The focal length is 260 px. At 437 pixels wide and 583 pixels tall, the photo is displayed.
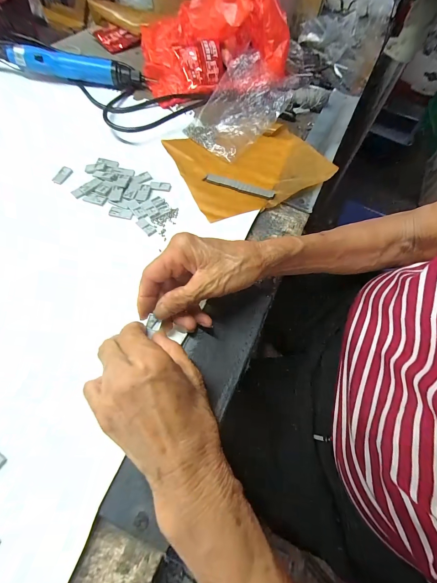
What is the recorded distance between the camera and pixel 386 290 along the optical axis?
27.0 centimetres

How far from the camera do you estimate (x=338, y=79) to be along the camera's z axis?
0.517 m

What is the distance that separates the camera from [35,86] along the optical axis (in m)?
0.494

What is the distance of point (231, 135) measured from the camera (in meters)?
0.387

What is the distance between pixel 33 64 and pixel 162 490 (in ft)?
2.152

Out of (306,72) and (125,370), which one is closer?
(125,370)

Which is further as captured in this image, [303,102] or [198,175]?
[303,102]

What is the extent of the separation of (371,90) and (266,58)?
0.332m

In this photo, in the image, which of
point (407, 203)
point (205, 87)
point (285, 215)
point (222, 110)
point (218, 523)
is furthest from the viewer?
point (407, 203)

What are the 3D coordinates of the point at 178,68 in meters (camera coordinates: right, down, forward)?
(-0.074, -0.415, 0.468)

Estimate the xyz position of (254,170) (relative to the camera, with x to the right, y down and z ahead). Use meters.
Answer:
(0.053, -0.176, 0.369)

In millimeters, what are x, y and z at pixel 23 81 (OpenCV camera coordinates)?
(-366, -397, 486)

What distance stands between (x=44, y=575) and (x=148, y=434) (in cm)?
12.7

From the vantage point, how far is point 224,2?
1.354 ft

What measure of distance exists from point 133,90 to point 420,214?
1.675 feet

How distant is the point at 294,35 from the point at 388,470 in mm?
876

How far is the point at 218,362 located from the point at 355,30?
81.2 cm

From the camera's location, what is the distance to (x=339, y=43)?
547mm

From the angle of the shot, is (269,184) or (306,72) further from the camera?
(306,72)

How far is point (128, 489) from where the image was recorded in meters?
0.197

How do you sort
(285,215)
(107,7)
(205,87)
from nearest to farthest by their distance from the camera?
(285,215)
(205,87)
(107,7)

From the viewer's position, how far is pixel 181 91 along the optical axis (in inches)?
18.30

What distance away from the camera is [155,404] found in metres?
0.154
